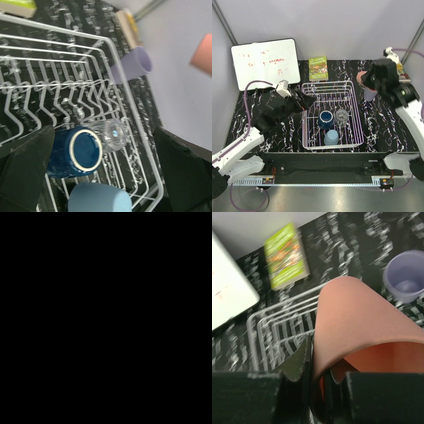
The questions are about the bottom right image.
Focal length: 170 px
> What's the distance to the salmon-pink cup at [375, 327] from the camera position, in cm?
8.8
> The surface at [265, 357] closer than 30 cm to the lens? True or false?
false
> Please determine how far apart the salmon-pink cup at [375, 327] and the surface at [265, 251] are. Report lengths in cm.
67.7
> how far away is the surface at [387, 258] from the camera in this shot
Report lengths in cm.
47.3
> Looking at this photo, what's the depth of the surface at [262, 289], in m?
0.647
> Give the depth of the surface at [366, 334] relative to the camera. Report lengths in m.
0.084
